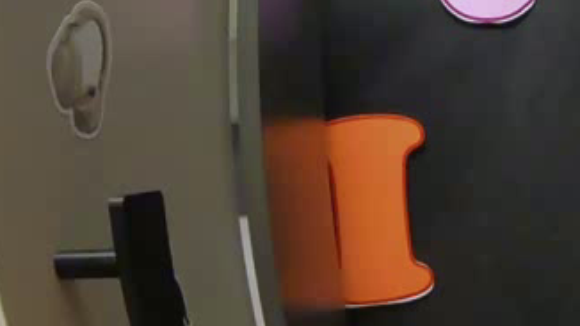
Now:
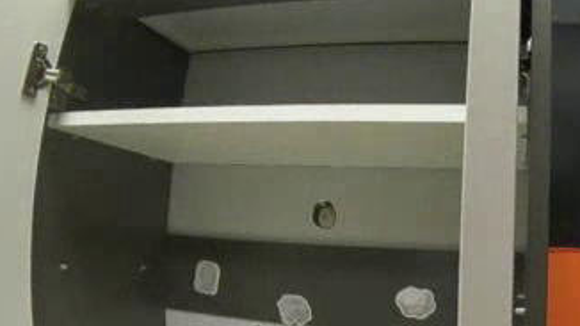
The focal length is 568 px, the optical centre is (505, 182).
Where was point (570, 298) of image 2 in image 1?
[373, 165]
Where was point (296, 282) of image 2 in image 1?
hidden
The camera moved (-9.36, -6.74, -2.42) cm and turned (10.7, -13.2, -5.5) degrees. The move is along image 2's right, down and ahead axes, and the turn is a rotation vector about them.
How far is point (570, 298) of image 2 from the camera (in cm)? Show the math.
Match in image 1: (373, 165)
Lens distortion: too large to triangulate
Depth ≈ 77.9 cm
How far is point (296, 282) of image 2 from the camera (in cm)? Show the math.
Match in image 1: hidden, so can't triangulate
Depth ≈ 66.3 cm
